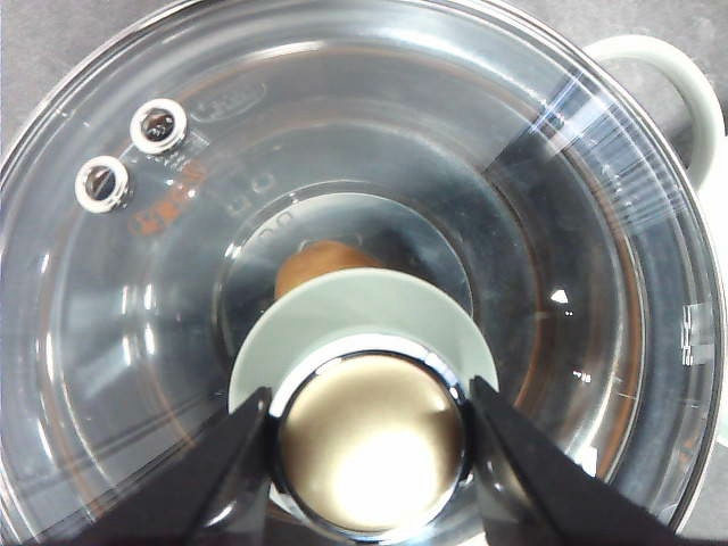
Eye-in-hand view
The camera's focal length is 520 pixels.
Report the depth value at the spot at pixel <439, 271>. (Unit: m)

Somewhere near 0.263 m.

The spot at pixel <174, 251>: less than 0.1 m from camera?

No.

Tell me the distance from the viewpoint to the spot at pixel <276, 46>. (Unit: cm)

Around 15.9 cm.

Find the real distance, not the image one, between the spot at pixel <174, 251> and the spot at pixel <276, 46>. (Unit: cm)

Around 10.6 cm, point to point.

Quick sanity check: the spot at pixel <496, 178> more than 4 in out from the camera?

Yes.

